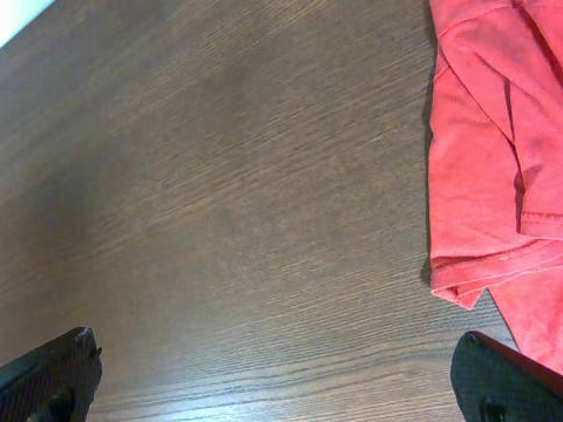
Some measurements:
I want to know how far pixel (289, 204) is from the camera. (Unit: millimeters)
Its depth is about 301 millimeters.
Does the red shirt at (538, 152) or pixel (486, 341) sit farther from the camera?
The red shirt at (538, 152) is the more distant one.
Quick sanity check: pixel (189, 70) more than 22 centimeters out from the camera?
Yes.
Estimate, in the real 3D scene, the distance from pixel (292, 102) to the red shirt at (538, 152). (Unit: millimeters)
Around 167 millimeters, point to point.
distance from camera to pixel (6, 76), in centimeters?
Looks like 40 centimeters.
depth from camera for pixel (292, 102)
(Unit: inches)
Around 12 inches.
